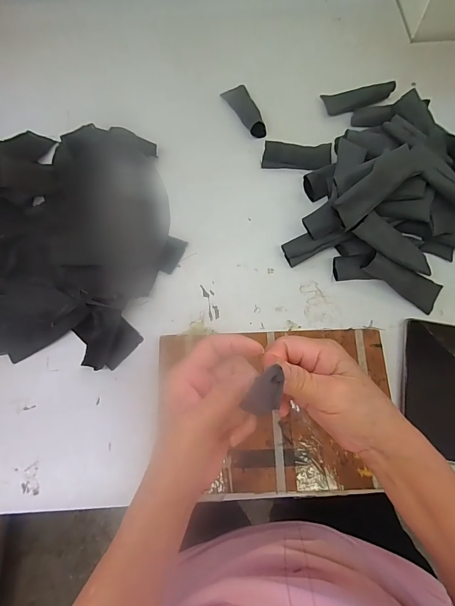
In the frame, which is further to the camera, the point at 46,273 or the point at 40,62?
the point at 40,62

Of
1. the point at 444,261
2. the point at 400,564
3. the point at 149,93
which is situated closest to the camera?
the point at 400,564

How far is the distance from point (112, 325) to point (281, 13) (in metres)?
0.635

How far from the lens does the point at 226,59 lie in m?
0.597

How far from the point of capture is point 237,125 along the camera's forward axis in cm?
55.1

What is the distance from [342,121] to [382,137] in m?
0.102

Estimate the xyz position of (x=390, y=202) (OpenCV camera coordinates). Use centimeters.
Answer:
(21.3, -13.2, 45.1)

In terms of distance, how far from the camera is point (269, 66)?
58.0cm

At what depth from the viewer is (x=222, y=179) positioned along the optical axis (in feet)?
1.728

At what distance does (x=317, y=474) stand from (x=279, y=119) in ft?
1.710

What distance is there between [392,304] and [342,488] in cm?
22.8

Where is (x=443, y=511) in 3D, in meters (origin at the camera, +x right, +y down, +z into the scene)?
(0.151, 0.146, 0.242)

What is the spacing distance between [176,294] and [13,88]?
0.495m

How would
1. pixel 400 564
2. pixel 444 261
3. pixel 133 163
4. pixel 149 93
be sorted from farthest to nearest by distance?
1. pixel 149 93
2. pixel 133 163
3. pixel 444 261
4. pixel 400 564

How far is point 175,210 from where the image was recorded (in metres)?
0.500

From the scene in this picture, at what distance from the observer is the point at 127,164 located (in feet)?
1.690

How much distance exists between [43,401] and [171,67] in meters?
0.581

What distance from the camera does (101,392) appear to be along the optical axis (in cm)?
42.1

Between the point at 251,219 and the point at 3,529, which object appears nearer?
the point at 251,219

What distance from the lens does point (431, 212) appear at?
1.405 ft

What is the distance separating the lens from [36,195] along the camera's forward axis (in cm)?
49.9

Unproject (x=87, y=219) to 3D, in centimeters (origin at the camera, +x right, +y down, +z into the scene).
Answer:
(-19.5, -11.6, 48.1)

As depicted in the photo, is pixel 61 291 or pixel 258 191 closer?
pixel 61 291
